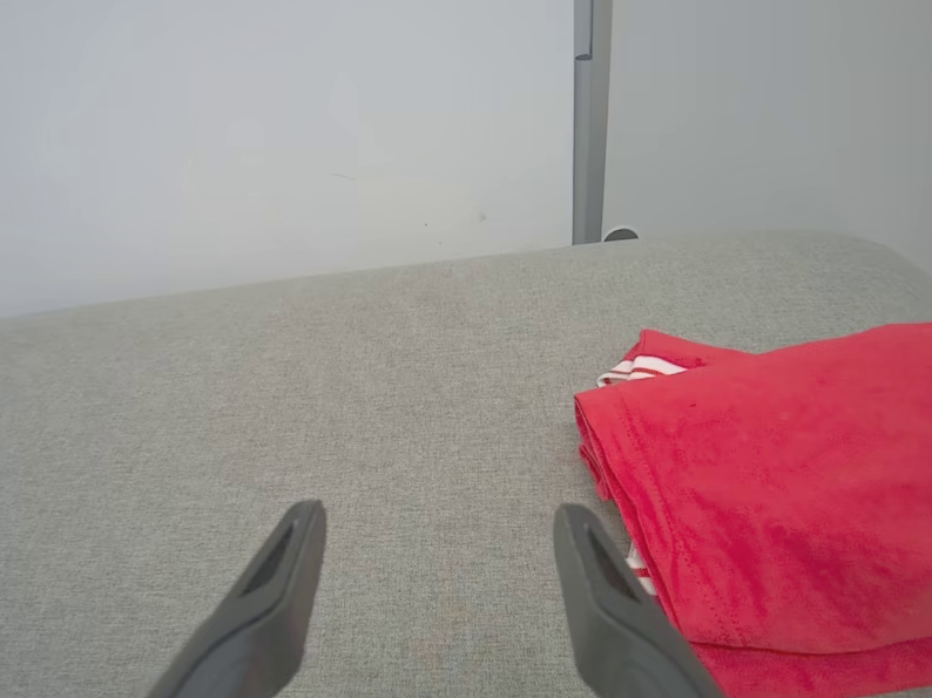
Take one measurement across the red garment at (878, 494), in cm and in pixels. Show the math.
Physical size ≈ 14.6 cm
Edges: (863, 333), (898, 689)
Size in the image = √((898 − 863)² + (689 − 333)²) = 358 px
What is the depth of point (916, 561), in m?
0.19
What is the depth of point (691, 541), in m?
0.22
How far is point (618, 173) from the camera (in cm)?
67.4
